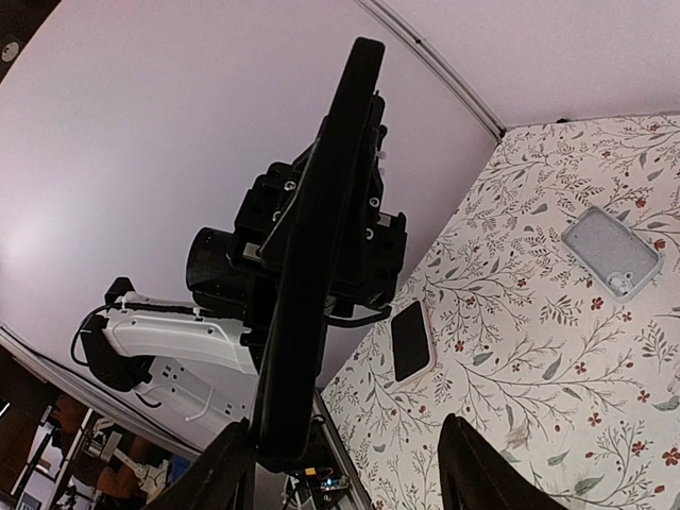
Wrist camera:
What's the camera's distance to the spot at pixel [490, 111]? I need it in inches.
29 inches from the camera.

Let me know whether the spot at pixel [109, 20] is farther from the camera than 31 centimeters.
yes

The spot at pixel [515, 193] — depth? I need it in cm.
Close to 58 centimeters.

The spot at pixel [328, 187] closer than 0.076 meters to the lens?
no

